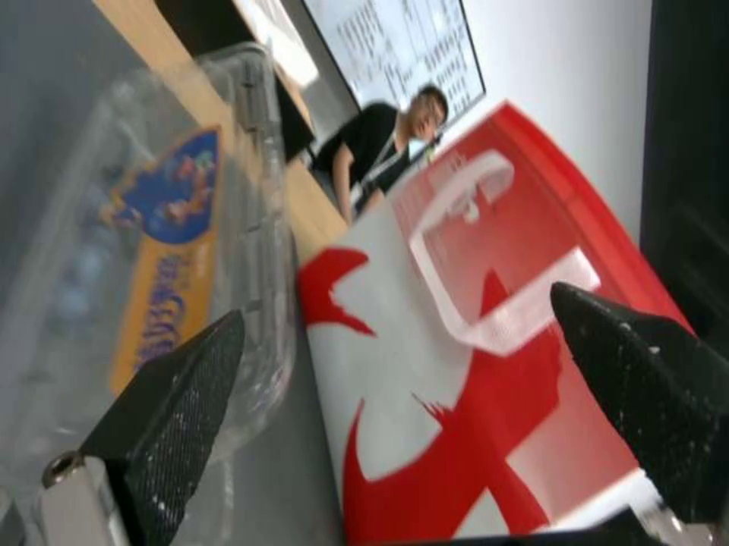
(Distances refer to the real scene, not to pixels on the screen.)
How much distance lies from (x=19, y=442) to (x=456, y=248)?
29.4cm

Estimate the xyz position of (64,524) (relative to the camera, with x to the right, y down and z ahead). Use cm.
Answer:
(-4.9, 3.0, 6.1)

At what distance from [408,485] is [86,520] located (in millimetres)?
264

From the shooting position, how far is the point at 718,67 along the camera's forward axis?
101.99 inches

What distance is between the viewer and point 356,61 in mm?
2563

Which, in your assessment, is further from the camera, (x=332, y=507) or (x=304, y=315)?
(x=304, y=315)

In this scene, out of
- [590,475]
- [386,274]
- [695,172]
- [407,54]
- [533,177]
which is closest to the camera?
[590,475]

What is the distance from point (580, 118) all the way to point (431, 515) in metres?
3.24

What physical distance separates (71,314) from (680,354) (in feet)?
0.80

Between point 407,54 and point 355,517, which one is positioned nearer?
point 355,517

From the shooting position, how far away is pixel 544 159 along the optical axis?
306 mm

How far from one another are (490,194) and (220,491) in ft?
0.89

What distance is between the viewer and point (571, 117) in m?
2.83

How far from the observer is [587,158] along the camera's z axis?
301.7cm

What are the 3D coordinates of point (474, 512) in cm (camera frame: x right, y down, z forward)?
(8.3, 12.5, 26.6)

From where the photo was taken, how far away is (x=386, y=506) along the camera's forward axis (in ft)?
0.98

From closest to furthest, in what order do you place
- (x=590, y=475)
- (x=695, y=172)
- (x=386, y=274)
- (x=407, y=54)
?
(x=590, y=475) < (x=386, y=274) < (x=407, y=54) < (x=695, y=172)

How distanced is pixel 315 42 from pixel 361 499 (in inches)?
105.01

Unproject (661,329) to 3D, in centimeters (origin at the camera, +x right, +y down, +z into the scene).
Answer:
(7.1, 0.8, 8.6)

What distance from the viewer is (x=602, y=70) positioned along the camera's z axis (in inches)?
105.02

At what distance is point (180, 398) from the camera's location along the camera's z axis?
0.266 feet

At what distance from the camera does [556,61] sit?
103.33 inches
